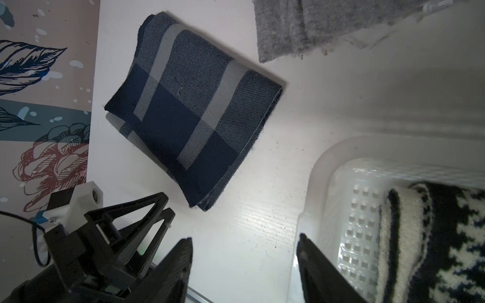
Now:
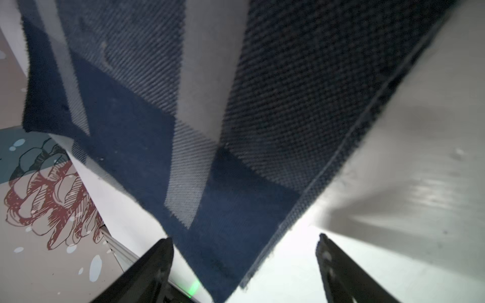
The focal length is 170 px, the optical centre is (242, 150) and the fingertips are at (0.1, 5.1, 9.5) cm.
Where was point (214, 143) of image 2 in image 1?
[213, 129]
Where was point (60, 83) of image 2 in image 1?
[139, 94]
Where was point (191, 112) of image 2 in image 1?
[207, 117]
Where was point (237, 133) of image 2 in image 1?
[222, 126]
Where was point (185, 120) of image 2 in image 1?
[204, 120]
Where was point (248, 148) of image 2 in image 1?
[225, 132]
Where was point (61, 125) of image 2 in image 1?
[124, 112]
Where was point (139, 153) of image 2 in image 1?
[172, 132]
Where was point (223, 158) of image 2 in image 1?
[214, 135]
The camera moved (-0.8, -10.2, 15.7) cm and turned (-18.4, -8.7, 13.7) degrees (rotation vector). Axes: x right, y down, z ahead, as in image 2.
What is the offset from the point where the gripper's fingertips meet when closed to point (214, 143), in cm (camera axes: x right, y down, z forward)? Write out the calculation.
Same point in image 1: (213, 129)
Lens distortion: small, but non-square pixels can throw off triangulation
Depth ≈ 9.8 cm
Right of the camera = (x - centre x) * depth / focal length = (214 - 242) * 9.8 / 170 = -1.6 cm
Down from the camera = (y - centre y) * depth / focal length = (143 - 150) * 9.8 / 170 = -0.4 cm
From the fingertips = (right, down, depth) - fingertips = (-1.6, -0.4, 9.8) - (0.1, 5.1, 9.5) = (-1.7, -5.5, 0.3) cm
Between the fingers? no
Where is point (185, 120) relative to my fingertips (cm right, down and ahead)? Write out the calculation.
Same point in image 1: (204, 120)
Lens distortion: small, but non-square pixels can throw off triangulation
Depth ≈ 9.6 cm
Right of the camera ≈ -3.2 cm
Down from the camera ≈ -1.5 cm
From the fingertips = (right, down, depth) - fingertips = (-3.2, -1.5, 9.6) - (0.1, 5.1, 9.5) = (-3.3, -6.6, 0.1) cm
Between the fingers? no
